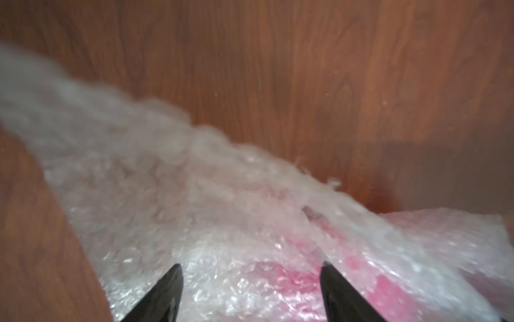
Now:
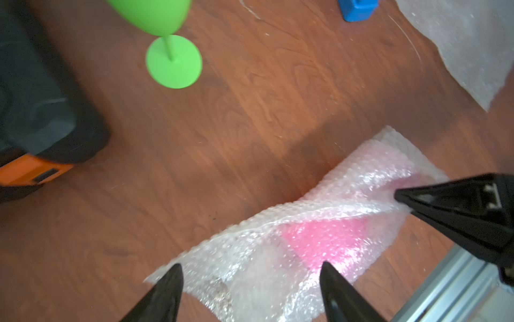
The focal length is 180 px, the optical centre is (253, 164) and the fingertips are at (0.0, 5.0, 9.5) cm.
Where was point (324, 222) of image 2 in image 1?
[392, 287]
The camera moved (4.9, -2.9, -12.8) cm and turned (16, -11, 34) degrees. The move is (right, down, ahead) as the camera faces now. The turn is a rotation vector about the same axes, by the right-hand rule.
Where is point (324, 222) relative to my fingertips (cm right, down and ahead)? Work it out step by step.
Same point in image 1: (392, 287)
Lens distortion: small
Corrected for the turn = (392, 287) rotated by (-16, 11, -34) degrees = (594, 247)
Parallax in x = 594 - 324 = 270 px
Pixels from centre = 594 - 253 = 341 px
Depth = (focal length · move right - pixels from centre · move ahead) / parallax = (180 · 4.9 - 341 · (-12.8)) / 270 = (882 - (-4364.8)) / 270 = 5246.8 / 270 = 19.4 cm
Right of the camera ≈ 7.6 cm
Down from the camera ≈ 5.8 cm
From the fingertips = (right, down, depth) - fingertips = (7.6, 5.8, 19.4) - (0.0, 5.0, 9.5) = (7.6, 0.8, 9.9) cm
Is that point where the fingertips would close? no
